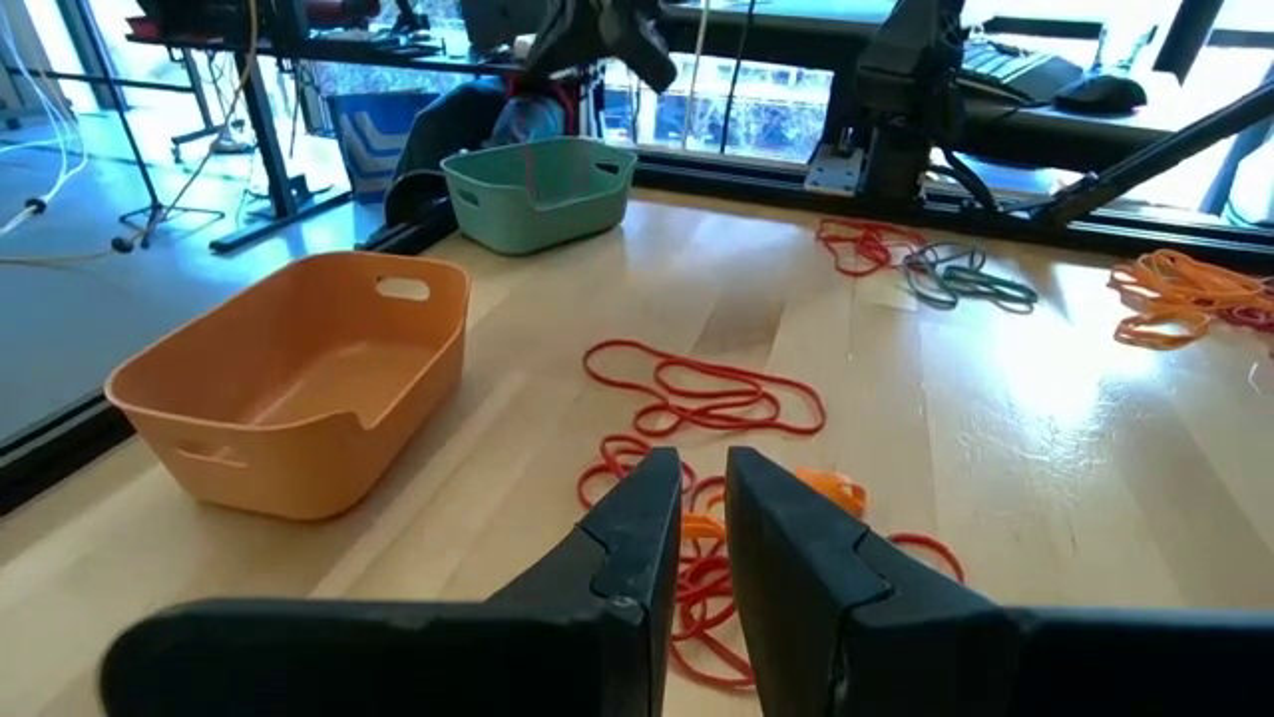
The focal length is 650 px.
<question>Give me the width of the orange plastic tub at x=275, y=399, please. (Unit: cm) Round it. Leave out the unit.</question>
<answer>15</answer>
